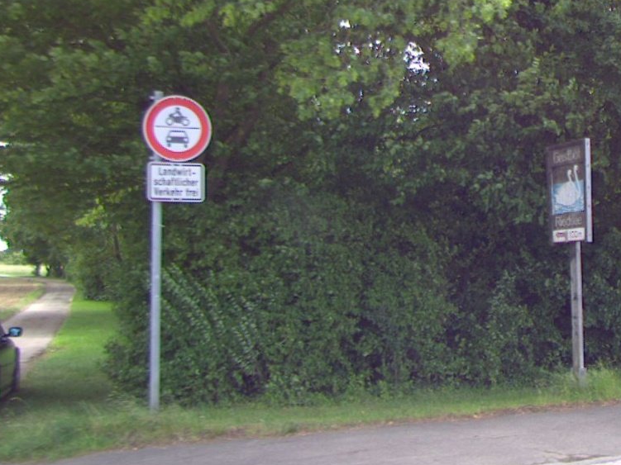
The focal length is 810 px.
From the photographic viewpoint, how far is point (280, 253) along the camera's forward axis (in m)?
10.7

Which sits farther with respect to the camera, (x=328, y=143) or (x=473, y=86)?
(x=473, y=86)

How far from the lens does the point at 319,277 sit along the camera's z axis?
10.9m

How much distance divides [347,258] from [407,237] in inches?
37.8

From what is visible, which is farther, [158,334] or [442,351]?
[442,351]

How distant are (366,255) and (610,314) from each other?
4.07 metres

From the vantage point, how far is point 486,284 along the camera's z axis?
14.4 meters

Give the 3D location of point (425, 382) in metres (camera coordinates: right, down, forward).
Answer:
(1.63, 2.07, 11.48)

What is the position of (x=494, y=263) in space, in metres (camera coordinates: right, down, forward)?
(2.94, 0.49, 12.81)

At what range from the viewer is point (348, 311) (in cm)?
1194

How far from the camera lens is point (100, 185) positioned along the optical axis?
11.3 meters

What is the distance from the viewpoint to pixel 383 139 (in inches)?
444

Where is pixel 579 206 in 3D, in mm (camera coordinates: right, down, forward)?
(3030, -285, 8893)

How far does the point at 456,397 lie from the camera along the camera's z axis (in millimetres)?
9333

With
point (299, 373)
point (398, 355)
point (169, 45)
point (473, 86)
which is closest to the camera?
point (169, 45)

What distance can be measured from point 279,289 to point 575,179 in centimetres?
403

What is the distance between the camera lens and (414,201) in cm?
1416

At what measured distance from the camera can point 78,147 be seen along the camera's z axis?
34.3 feet

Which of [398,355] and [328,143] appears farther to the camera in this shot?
[398,355]

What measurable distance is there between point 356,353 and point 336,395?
1.27 m

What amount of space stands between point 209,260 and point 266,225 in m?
0.85

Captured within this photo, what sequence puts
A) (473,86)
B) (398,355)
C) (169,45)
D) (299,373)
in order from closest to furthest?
(169,45), (299,373), (398,355), (473,86)

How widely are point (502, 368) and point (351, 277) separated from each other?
3.07 metres
